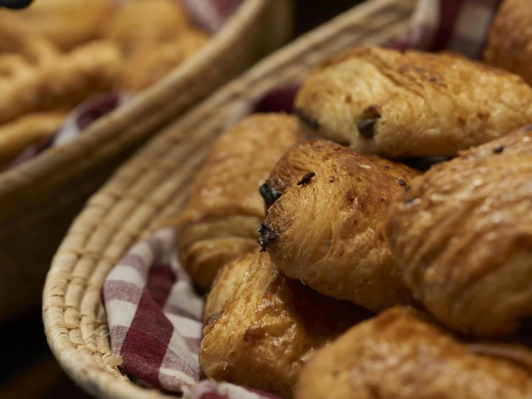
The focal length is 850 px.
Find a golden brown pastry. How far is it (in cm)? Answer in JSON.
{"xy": [231, 193], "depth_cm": 39.0}
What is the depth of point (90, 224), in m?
0.408
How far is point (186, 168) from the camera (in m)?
0.471
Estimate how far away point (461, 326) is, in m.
0.264
